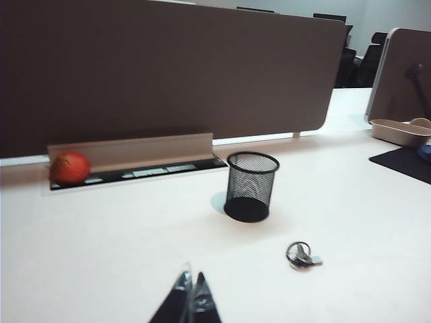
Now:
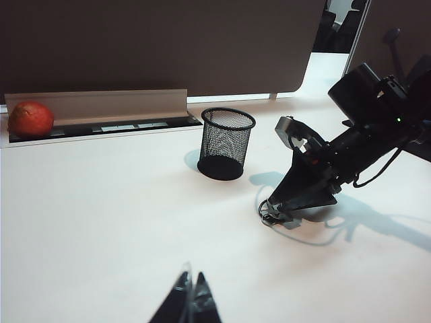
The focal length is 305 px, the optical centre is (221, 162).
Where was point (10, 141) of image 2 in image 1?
[51, 189]
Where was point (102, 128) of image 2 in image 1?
[134, 173]
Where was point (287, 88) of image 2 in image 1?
[309, 126]
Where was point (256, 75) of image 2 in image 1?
[279, 115]
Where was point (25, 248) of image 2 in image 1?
[63, 294]
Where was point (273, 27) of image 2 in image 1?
[292, 71]
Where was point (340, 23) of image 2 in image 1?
[361, 57]
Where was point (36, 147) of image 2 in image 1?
[74, 194]
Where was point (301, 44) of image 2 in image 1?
[321, 84]
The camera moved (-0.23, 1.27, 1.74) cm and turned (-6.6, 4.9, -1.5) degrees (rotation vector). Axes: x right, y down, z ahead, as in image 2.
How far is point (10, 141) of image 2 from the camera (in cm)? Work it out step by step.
Match in image 1: (51, 189)
Lens distortion: small
Without the rotation = (51, 189) rotated by (6.6, -4.9, 1.5) degrees = (15, 149)
Disparity in y = 149 - 141 = 8 px, too small to triangulate
Depth ~ 53.2 cm
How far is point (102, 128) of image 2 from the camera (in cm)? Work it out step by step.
Match in image 1: (134, 173)
Lens distortion: small
Without the rotation = (134, 173) rotated by (6.6, -4.9, 1.5) degrees = (105, 135)
Disparity in y = 135 - 128 = 7 px, too small to triangulate
Depth ~ 62.4 cm
